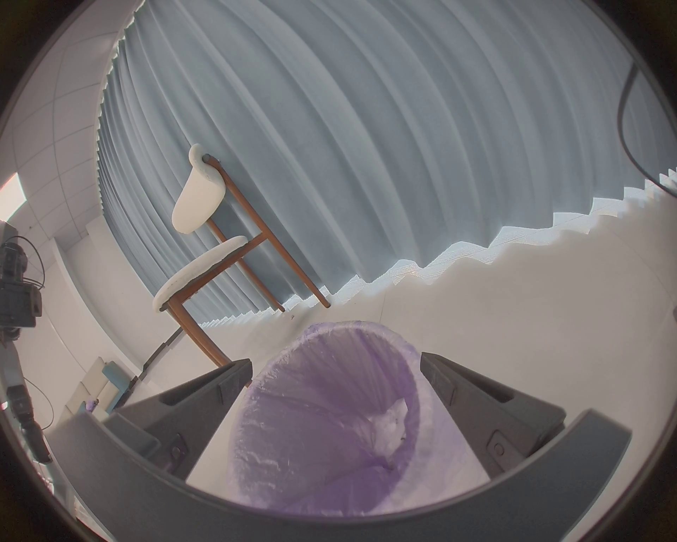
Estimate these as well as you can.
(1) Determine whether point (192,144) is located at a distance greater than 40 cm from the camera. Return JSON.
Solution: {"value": true}
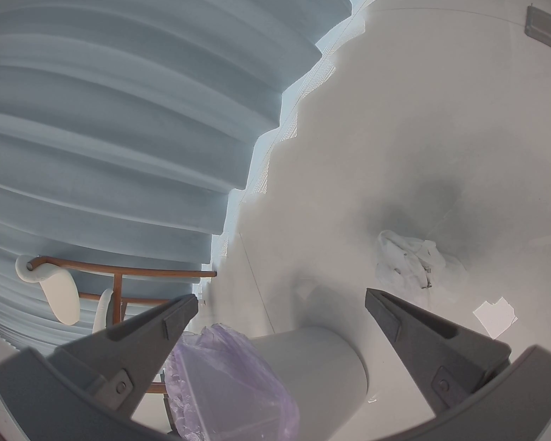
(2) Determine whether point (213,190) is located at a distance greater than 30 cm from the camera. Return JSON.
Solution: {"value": true}
